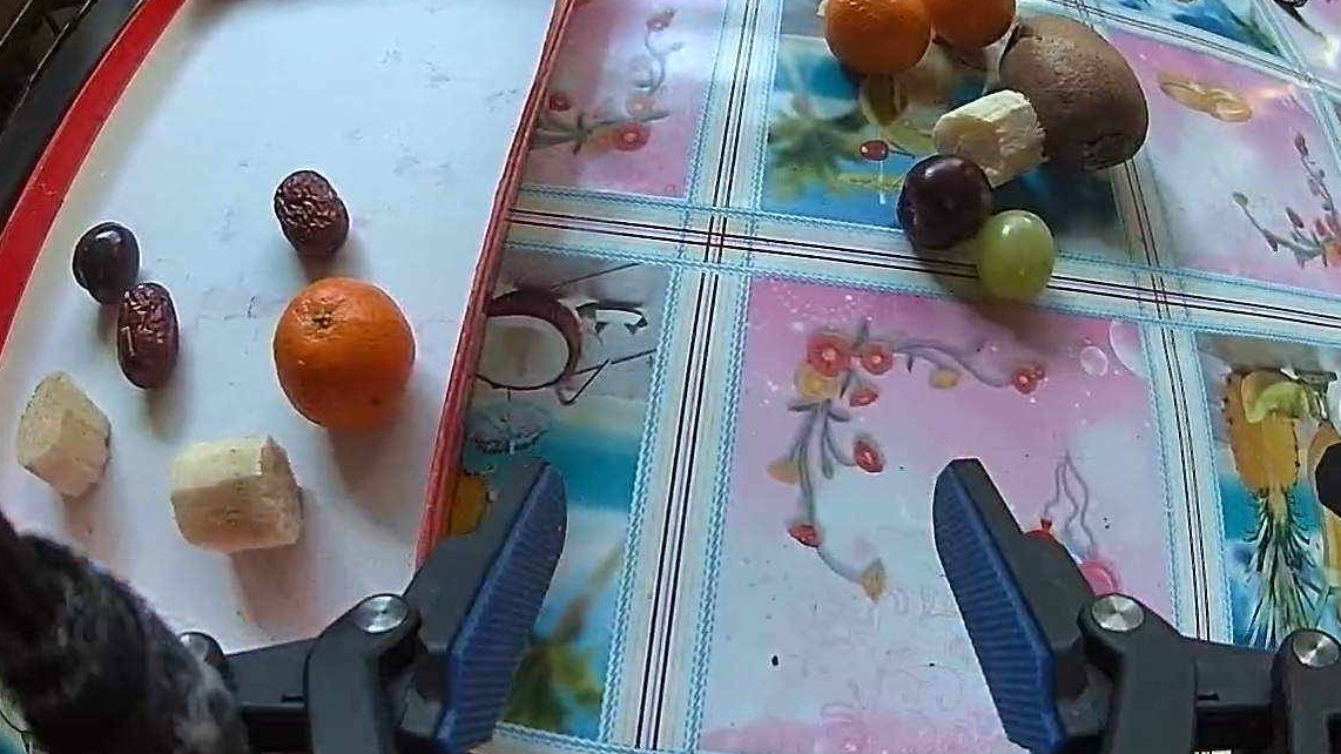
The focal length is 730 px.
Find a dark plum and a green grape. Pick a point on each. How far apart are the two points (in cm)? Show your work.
Dark plum: pixel (943, 200), depth ~ 19.5 cm
Green grape: pixel (1013, 255), depth ~ 19.0 cm
Offset in the image plane ~ 2.4 cm
Depth offset = 19.5 - 19.0 = 0.5 cm
Total distance = sqrt(offset in the image plane**2 + depth offset**2) = sqrt(2.4**2 + 0.5**2) = 2.5 cm
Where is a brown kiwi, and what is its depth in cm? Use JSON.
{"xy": [1076, 91], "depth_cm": 20.5}
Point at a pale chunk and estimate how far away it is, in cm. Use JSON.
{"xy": [988, 132], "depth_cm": 20.7}
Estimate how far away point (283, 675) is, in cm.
6.4
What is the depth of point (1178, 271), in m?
0.215
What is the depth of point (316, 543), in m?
0.147
